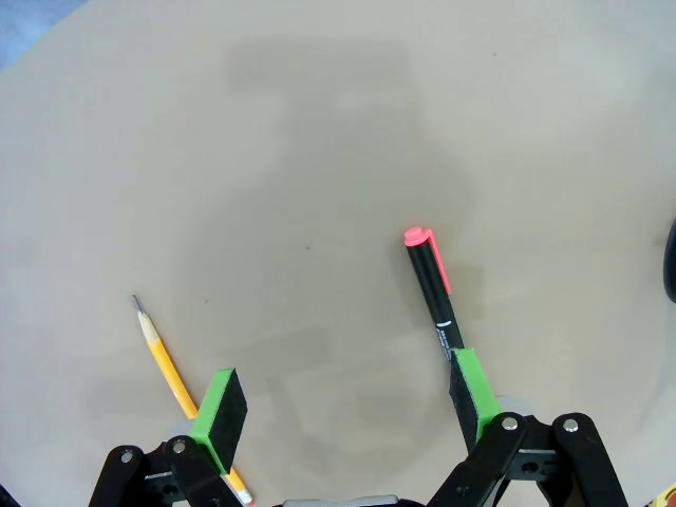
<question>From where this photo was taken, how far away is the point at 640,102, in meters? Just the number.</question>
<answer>0.157</answer>
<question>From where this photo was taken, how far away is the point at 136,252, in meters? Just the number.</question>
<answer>0.172</answer>
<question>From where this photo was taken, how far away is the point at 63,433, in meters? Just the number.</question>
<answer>0.208</answer>
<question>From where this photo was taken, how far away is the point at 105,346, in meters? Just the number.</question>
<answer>0.187</answer>
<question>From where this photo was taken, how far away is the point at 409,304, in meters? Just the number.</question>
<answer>0.186</answer>
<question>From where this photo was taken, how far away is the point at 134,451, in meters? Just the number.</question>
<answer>0.090</answer>
